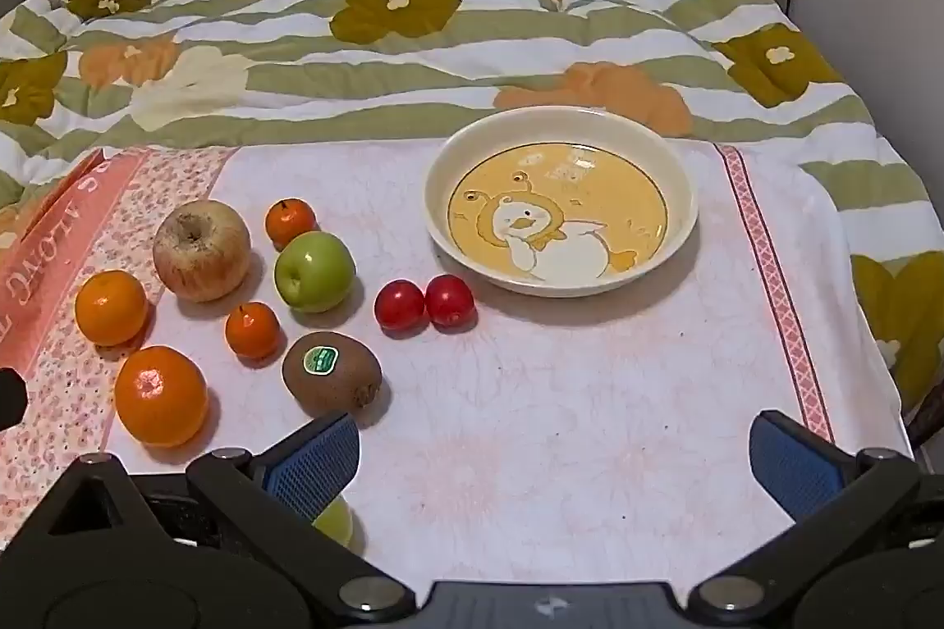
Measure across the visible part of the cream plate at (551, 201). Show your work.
True size ≈ 19.5 cm
Edge pixels: (424, 201), (696, 201)
Size in the image = 696 - 424 = 272 px
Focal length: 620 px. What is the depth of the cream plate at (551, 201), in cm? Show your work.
Depth = focal length * true size / size in the image = 620 * 19.5 / 272 = 44.4 cm
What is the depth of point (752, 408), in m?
0.352
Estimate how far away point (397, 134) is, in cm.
82.3
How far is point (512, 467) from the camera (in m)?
0.326
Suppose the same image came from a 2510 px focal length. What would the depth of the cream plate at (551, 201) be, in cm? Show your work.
Depth = focal length * true size / size in the image = 2510 * 19.5 / 272 = 179.9 cm
